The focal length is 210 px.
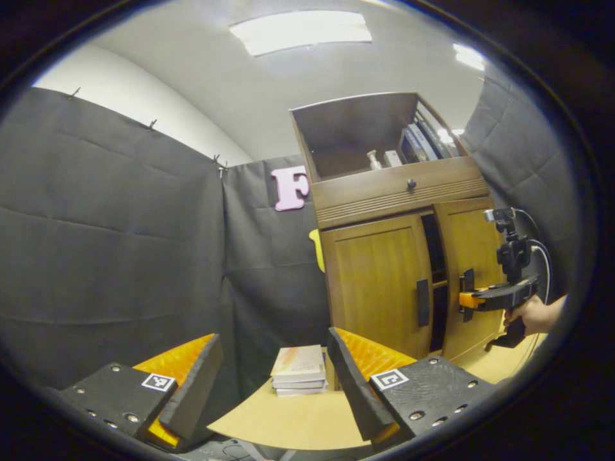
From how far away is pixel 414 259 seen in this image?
1.521 ft

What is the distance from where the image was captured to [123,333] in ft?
1.50

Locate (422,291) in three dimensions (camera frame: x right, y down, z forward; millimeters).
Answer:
(296, 169, 441)

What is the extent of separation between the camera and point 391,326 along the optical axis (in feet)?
1.47

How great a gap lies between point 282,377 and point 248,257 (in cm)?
79.3

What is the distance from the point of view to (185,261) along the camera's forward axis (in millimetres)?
894

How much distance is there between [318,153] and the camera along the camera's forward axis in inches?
37.05

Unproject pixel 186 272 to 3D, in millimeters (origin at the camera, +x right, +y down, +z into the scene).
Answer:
(-599, 243, 880)

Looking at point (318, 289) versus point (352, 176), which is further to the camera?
point (318, 289)

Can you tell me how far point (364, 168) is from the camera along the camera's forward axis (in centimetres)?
91.0

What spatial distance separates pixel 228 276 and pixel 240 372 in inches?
29.64

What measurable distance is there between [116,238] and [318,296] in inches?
40.22

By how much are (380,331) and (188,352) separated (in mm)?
494

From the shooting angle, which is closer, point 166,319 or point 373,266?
point 373,266

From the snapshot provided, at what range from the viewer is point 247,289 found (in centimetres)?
107.5

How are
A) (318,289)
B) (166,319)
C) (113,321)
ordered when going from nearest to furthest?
(113,321)
(166,319)
(318,289)

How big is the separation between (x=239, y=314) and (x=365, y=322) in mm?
848

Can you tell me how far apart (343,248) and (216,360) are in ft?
1.29

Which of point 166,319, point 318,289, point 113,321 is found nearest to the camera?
point 113,321

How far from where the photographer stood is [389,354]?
93mm

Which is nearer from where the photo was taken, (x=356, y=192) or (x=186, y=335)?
(x=356, y=192)

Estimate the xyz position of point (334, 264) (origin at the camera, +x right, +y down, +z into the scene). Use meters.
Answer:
(0.064, 0.087, 0.466)

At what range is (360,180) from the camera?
50.2cm
